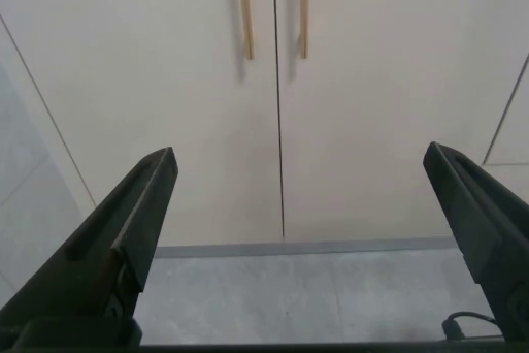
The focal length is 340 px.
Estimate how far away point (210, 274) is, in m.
0.865
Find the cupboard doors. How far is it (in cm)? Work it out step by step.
Location: (361, 106)
Edges: (280, 110), (503, 110)
Span in pixels = 503 - 280 = 223 px
True span ≈ 40.0 cm
Depth = focal length · true span / span in pixels = 340 · 40.0 / 223 = 61.0 cm
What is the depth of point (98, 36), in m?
0.509
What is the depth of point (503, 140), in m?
0.636
